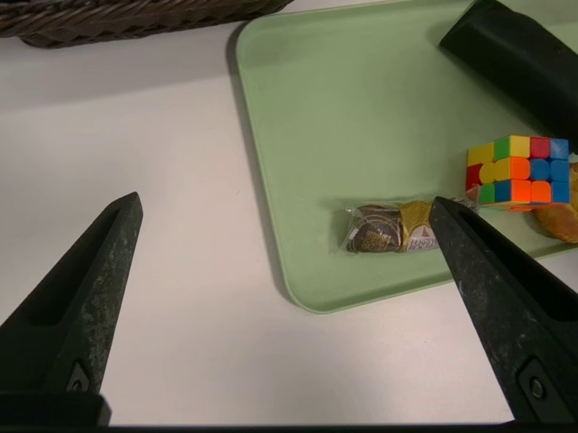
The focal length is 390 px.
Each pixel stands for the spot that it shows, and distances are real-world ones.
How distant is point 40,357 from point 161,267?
26.9 centimetres

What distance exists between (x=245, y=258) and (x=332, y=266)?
79 millimetres

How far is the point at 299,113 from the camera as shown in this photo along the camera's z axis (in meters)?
0.359

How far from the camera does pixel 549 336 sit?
7.6 cm

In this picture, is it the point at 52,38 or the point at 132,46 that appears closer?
the point at 52,38

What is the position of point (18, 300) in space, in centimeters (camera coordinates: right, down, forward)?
(-22.1, 6.9, 29.7)

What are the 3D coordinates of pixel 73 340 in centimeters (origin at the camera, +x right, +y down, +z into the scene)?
(-4.2, 2.4, 7.1)

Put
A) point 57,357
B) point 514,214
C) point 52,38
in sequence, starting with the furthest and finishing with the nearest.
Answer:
point 514,214 → point 52,38 → point 57,357

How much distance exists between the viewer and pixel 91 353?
79 millimetres

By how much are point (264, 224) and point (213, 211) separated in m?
0.046

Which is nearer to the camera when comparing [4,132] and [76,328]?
[76,328]

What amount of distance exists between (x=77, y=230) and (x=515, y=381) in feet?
1.046

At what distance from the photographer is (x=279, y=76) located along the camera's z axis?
35.8cm

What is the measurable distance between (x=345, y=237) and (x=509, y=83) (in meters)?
0.214

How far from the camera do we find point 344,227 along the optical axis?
14.09 inches

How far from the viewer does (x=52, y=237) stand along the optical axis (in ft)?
1.004

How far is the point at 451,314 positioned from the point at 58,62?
42.0cm

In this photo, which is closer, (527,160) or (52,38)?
(52,38)

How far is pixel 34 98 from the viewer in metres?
0.312

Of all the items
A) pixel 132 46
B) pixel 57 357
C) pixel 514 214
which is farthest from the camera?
pixel 514 214

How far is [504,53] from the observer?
36.5cm

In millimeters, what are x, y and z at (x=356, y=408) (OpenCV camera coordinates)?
(59, 170, 348)

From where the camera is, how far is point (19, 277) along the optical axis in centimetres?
29.8
